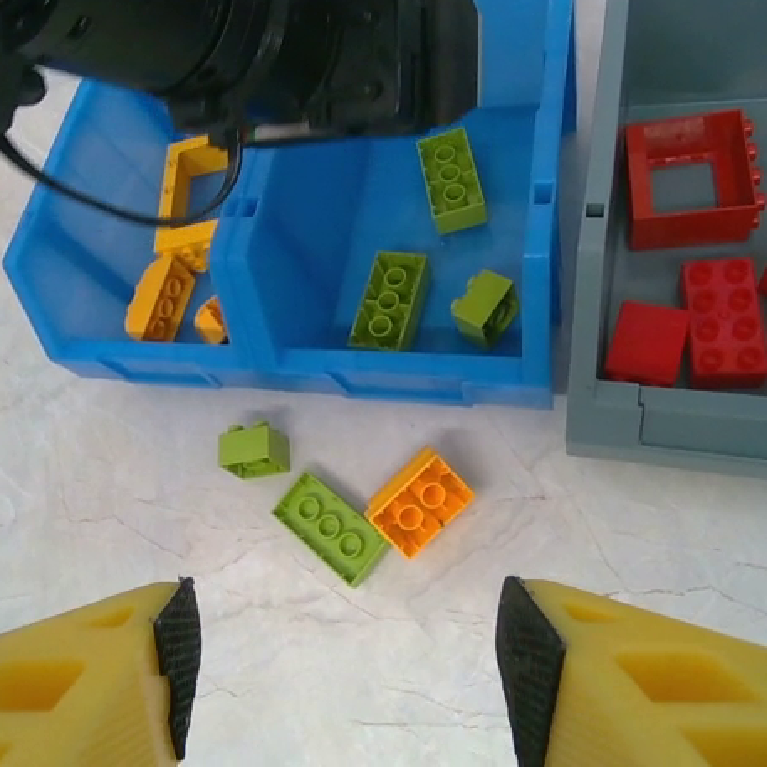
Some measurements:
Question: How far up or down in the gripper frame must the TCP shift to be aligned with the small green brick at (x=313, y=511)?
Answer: Down: 16.1 cm

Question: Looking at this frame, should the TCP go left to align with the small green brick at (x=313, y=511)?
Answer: Yes

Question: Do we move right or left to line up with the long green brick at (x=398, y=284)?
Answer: Right

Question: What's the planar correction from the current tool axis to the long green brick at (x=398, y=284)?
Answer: Right: 3.3 cm / down: 5.4 cm

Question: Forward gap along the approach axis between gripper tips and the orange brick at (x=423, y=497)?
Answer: 20.6 cm

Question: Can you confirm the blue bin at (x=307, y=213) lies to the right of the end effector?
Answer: No

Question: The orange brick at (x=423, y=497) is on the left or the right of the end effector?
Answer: Right

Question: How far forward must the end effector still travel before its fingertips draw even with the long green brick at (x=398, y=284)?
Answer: 29.8 cm

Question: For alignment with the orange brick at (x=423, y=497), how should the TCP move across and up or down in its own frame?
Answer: Right: 4.2 cm / down: 13.7 cm

